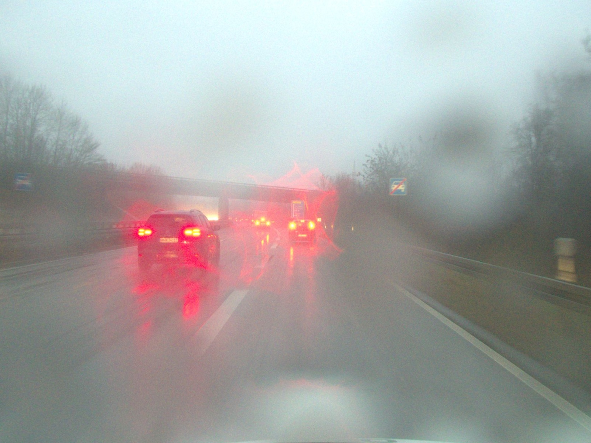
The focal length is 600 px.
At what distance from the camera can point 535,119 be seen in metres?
22.6

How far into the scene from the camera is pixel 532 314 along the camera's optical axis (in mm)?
8941

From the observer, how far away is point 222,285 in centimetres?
1505

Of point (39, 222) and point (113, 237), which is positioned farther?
point (39, 222)

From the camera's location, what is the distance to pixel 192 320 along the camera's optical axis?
49.1 feet

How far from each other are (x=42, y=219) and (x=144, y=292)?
973cm

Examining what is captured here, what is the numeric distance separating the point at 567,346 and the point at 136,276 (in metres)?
10.7

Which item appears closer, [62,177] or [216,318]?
[216,318]

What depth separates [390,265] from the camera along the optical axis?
21750 millimetres

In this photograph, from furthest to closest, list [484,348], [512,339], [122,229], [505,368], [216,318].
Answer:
[122,229]
[216,318]
[512,339]
[484,348]
[505,368]

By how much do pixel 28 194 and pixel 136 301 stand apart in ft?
33.0

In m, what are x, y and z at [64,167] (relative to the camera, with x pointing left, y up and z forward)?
(8.67, 1.93, 22.71)

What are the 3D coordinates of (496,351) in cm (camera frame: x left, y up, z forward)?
(-237, -146, 695)

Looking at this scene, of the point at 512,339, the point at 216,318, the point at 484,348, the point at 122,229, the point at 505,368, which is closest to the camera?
the point at 505,368

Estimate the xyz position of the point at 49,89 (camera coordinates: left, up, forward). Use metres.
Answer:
(9.02, 4.64, 22.23)

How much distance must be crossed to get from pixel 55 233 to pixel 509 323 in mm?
18570

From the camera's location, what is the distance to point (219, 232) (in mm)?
15200

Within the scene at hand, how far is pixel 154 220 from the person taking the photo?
15.0m

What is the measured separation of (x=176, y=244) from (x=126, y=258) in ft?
4.21

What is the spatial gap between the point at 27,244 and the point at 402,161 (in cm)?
1402

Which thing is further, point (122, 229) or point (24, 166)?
point (24, 166)

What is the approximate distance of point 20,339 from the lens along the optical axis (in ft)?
72.2

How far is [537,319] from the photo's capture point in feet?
27.5
